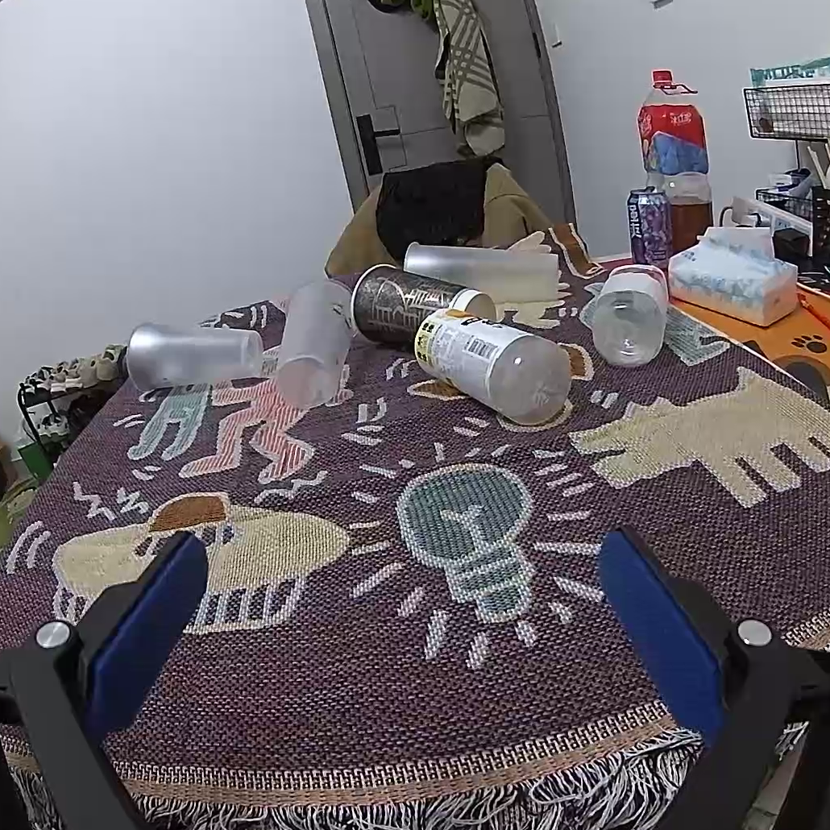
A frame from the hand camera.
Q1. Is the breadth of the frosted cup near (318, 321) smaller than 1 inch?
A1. No

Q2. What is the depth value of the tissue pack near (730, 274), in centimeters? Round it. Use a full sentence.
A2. The estimated depth of the tissue pack near (730, 274) from the camera is 43 centimeters.

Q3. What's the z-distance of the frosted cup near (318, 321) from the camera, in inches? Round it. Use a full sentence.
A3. Relative to the camera, the frosted cup near (318, 321) sits at a depth of 19 inches.

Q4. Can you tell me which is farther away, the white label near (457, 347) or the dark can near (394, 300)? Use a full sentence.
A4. Between the white label near (457, 347) and the dark can near (394, 300), the one lying at greater depth is the dark can.

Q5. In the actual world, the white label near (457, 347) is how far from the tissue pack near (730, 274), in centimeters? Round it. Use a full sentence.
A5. The real-world distance between the white label near (457, 347) and the tissue pack near (730, 274) is approximately 33 centimeters.

